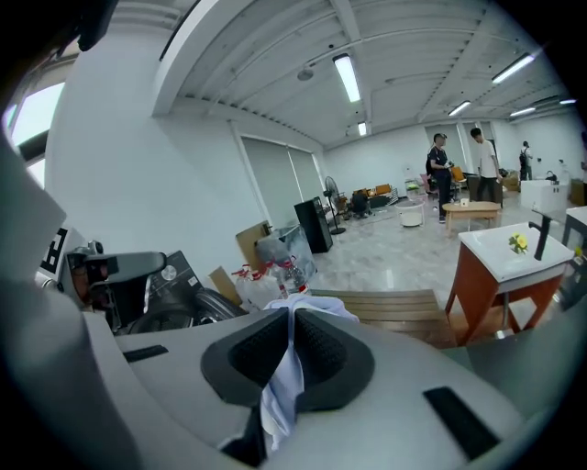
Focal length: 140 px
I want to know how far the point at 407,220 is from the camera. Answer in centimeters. About 230.3 cm from the camera.
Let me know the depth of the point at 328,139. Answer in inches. Around 171.6 in.
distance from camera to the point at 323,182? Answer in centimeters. Its depth is about 486.7 cm.
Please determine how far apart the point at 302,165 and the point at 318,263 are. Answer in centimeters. Straight line: 297.0 cm.
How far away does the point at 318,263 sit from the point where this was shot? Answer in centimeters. Roughly 231.4 cm.
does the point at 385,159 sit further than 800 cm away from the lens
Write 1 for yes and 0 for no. 0
